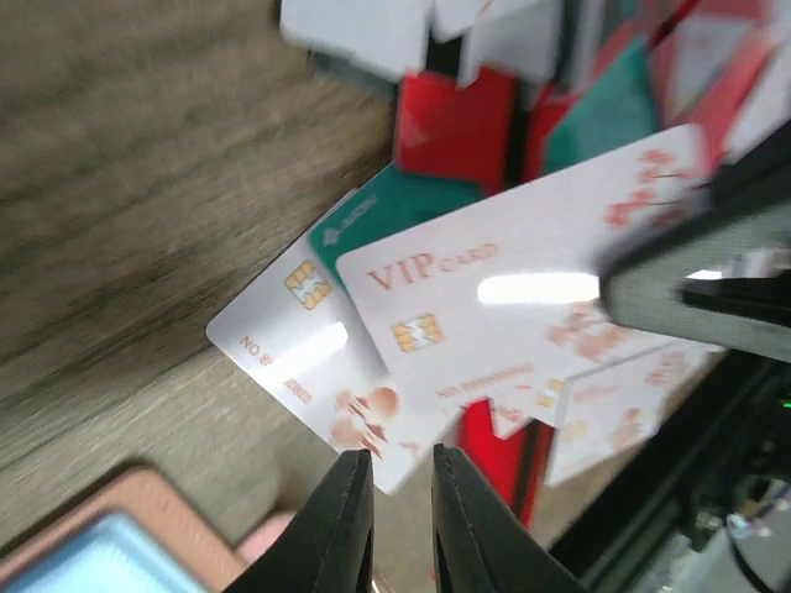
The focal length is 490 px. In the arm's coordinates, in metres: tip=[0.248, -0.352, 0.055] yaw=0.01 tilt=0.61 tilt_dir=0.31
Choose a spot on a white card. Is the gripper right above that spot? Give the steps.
White card: pixel (292, 330)
Where the gripper would land: (305, 388)
Offset right in the picture ≈ -0.003 m
Offset up in the picture ≈ 0.018 m
Picture right, in the arm's axes = (cos(yaw), sin(yaw)) = (cos(0.01), sin(0.01)) = (1.000, 0.010)
Picture up, in the arm's axes = (-sin(yaw), cos(yaw)) = (-0.010, 1.000)
Move = offset right × picture right + offset up × picture up = -0.003 × (1.000, 0.010) + 0.018 × (-0.010, 1.000) = (-0.003, 0.018) m
Goal = tip + move = (0.248, -0.352) + (-0.003, 0.018) = (0.245, -0.334) m
Length of the move = √((-0.003)² + 0.018²) = 0.018 m
Lined up (within 0.02 m)? 0.018 < 0.02, so yes
